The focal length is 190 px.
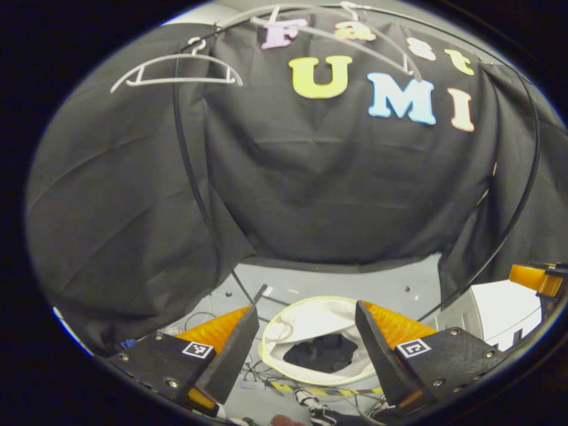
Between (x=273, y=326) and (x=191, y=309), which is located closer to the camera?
(x=273, y=326)

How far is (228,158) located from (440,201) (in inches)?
52.70

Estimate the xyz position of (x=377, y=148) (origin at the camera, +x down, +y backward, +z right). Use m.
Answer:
(-0.369, -0.800, 0.451)

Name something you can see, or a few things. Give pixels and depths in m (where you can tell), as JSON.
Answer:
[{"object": "round white laundry hamper", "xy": [305, 315], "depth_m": 0.626}, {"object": "black clothes", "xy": [322, 352]}]

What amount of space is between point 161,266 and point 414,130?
1.61 meters

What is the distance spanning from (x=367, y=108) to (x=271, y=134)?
19.76 inches

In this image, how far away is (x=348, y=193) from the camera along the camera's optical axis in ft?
3.18

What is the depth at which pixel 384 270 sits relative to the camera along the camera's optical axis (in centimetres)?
123.1

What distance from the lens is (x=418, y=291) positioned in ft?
3.29

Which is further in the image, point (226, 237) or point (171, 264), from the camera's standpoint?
point (226, 237)

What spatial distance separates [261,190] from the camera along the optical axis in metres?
1.06

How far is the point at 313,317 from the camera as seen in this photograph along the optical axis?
62.4 cm

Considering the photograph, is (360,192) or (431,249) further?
(431,249)

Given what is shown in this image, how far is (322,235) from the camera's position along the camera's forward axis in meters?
1.17

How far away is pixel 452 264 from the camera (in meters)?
1.01

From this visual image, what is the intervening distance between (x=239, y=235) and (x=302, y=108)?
3.306ft

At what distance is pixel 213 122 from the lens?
0.92 meters

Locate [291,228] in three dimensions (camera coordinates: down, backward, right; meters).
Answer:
(0.112, -1.180, 0.045)
